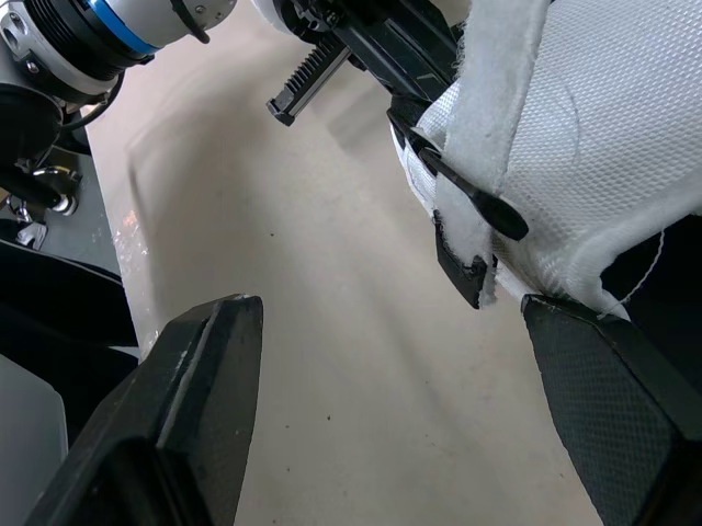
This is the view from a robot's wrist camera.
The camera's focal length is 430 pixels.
<question>Compare the depth of the spot at pixel (599, 413) and the spot at pixel (375, 346). Which is farther? Format: JSON</question>
<answer>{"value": "spot at pixel (375, 346)"}</answer>
<question>Which of the spot at pixel (350, 276) and the spot at pixel (465, 375) is at the greater distance from the camera? Format: JSON</question>
<answer>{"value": "spot at pixel (350, 276)"}</answer>
<question>Find the distance between the spot at pixel (35, 43) and the camera. Measure in millimeters. Format: JSON</question>
<answer>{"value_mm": 210}</answer>
<question>The spot at pixel (608, 205) is how far from the camera in millimeters? Format: JSON</question>
<answer>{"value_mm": 76}</answer>
<question>I need the actual distance from the spot at pixel (350, 276) to the spot at pixel (35, 43), not the on-screen one. Measure in millimeters. Format: JSON</question>
<answer>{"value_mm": 199}</answer>
<question>distance the spot at pixel (608, 205) and the spot at pixel (465, 375)
Measure in millimeters. Format: JSON</question>
<answer>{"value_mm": 75}</answer>
